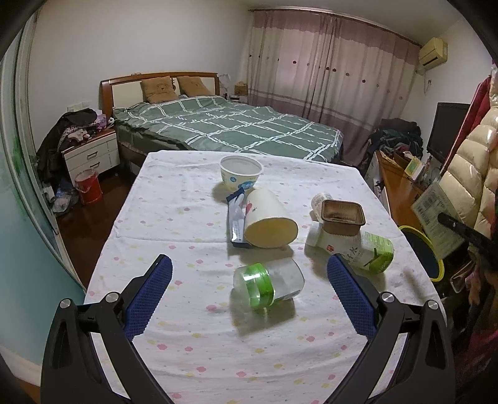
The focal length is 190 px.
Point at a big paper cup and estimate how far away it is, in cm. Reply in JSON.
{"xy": [268, 227], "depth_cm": 26.4}
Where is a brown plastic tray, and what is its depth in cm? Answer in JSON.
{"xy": [348, 220], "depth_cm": 26.2}
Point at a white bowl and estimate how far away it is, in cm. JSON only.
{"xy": [241, 176], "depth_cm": 35.9}
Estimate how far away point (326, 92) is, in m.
2.464
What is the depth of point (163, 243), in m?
0.267
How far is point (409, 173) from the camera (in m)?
1.343
